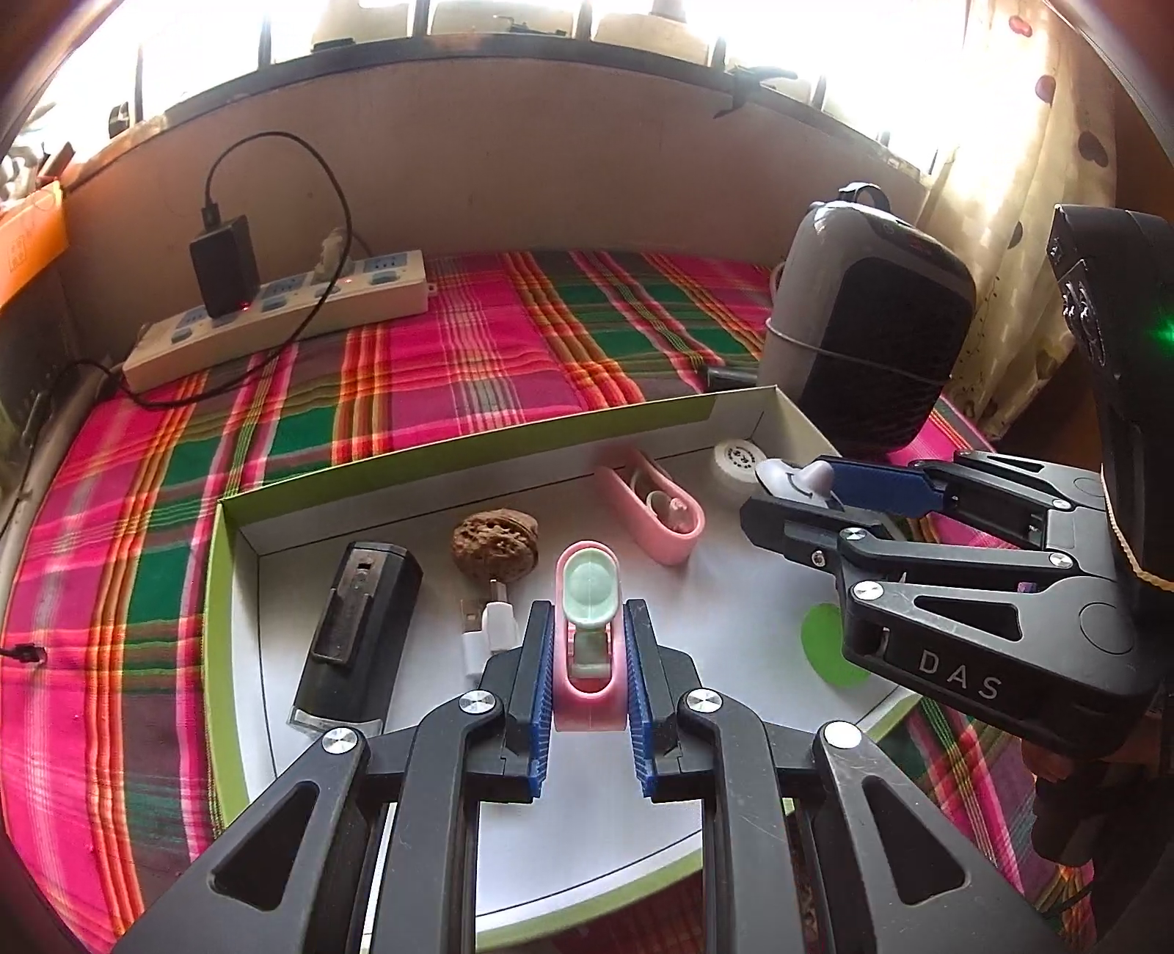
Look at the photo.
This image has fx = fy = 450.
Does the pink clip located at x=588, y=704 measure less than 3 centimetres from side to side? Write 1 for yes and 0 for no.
1
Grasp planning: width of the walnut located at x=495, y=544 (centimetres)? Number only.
2.8
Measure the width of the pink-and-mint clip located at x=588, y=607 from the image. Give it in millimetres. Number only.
17
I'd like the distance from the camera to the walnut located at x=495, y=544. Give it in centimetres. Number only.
13.9
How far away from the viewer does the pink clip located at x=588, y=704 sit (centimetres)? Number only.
9.6
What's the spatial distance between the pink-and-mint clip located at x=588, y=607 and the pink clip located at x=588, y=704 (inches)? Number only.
0.9
